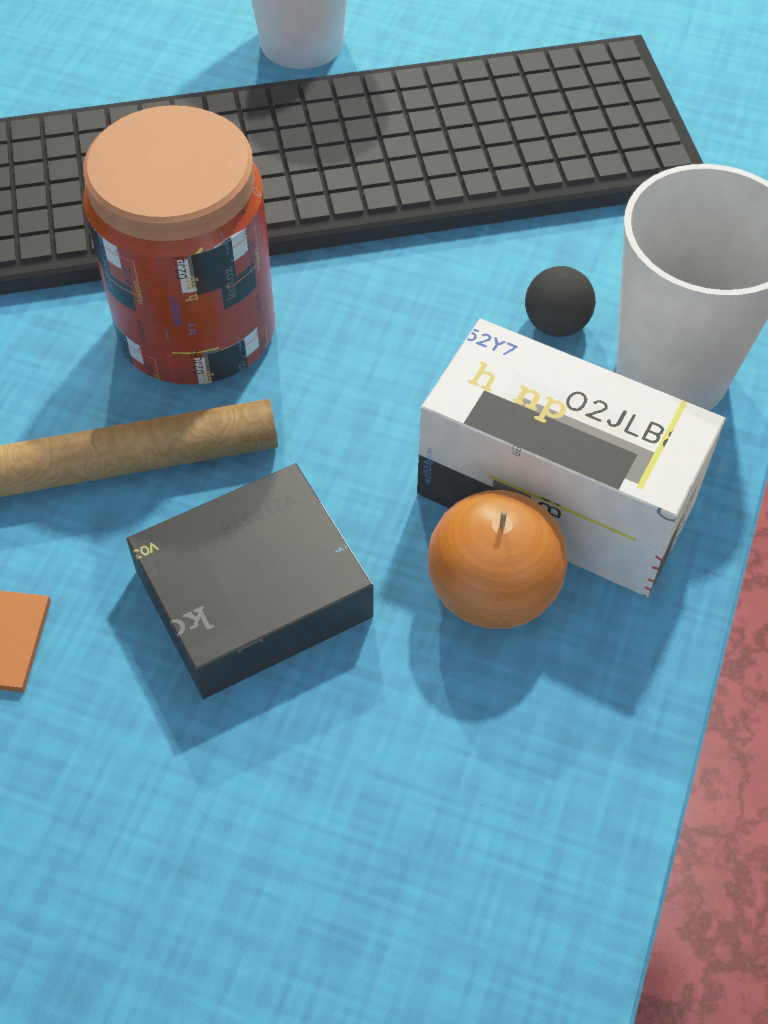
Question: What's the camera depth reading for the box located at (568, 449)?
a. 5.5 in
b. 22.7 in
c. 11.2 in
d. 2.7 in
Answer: b

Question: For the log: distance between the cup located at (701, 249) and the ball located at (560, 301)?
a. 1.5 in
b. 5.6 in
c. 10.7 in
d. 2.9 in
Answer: d

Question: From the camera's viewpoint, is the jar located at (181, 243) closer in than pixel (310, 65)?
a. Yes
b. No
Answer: a

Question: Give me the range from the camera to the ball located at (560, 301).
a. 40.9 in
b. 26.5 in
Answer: b

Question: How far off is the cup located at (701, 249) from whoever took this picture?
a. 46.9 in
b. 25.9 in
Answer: b

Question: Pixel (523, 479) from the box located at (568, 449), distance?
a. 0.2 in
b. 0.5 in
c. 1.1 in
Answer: c

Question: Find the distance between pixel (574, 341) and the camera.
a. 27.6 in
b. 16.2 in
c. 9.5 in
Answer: a

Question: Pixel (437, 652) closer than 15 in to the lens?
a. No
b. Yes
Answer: a

